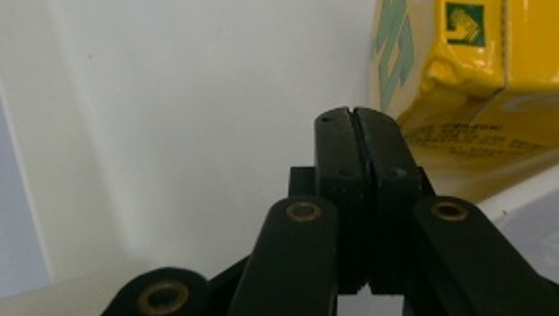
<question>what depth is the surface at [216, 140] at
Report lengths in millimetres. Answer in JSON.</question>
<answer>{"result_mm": 189}</answer>
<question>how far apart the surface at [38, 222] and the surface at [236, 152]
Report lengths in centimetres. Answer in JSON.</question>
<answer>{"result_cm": 7.9}</answer>
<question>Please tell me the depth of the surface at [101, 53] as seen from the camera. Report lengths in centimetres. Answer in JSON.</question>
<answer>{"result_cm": 21.3}</answer>
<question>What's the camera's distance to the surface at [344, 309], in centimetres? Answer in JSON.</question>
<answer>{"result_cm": 16.3}</answer>
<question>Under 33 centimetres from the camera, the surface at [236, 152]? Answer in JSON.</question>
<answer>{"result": true}</answer>
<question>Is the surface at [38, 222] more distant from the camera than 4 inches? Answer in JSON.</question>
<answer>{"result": true}</answer>
